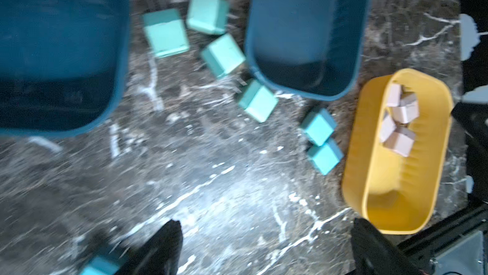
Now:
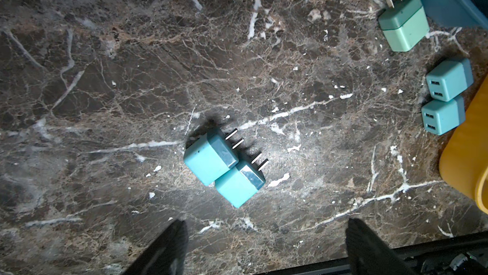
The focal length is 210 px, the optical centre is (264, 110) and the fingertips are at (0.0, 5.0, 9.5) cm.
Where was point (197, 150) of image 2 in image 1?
out of view
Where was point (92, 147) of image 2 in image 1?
out of view
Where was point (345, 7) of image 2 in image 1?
[200, 102]
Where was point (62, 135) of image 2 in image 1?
out of view
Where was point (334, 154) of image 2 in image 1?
[235, 222]
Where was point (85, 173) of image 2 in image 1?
out of view
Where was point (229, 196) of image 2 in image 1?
out of view
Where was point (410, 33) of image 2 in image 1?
[260, 107]
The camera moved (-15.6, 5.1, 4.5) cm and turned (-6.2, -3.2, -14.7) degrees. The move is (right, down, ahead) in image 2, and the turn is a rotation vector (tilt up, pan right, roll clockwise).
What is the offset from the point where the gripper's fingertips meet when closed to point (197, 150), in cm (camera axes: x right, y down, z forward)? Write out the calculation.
Match in image 1: out of view, so can't triangulate
Depth by eye ≈ 21.1 cm
Right of the camera ≈ -6.7 cm
Down from the camera ≈ 3.8 cm
Offset = (right, down, depth) - fingertips = (-6.7, 3.8, 21.1) - (0.0, 5.0, 9.5) = (-6.7, -1.2, 11.6) cm
Between the fingers? no
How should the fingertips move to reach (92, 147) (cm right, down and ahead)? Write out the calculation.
Match in image 1: out of view, so can't triangulate
Depth by eye ≈ 20.9 cm
Right of the camera ≈ -17.2 cm
Down from the camera ≈ 3.4 cm
Offset = (right, down, depth) - fingertips = (-17.2, 3.4, 20.9) - (0.0, 5.0, 9.5) = (-17.2, -1.6, 11.4) cm
Between the fingers? no
